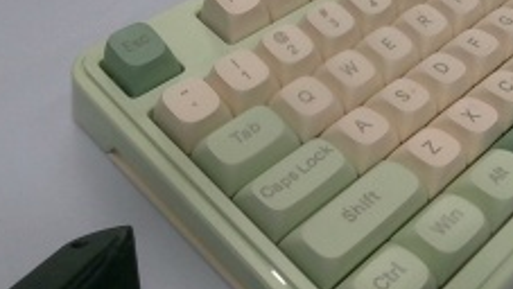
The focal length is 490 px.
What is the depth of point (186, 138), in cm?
14.0
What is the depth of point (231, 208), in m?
0.133
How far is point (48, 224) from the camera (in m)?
0.158
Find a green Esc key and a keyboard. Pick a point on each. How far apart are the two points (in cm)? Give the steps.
Green Esc key: at (141, 64), depth ≈ 14.6 cm
Keyboard: at (374, 114), depth ≈ 14.7 cm
Offset in the image plane ≈ 7.1 cm
Depth offset = 14.7 − 14.6 = 0.1 cm
Distance = √(offset in the image plane² + depth offset²) = √(7.1² + 0.1²) = 7.1 cm
